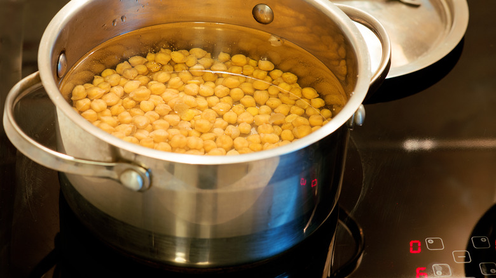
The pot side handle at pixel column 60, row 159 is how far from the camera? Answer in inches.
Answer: 19.9 in
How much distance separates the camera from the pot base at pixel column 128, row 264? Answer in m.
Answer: 0.585 m
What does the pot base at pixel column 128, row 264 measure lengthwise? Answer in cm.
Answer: 19.7 cm
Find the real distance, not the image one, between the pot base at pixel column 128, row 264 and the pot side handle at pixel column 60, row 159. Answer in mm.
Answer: 117 mm
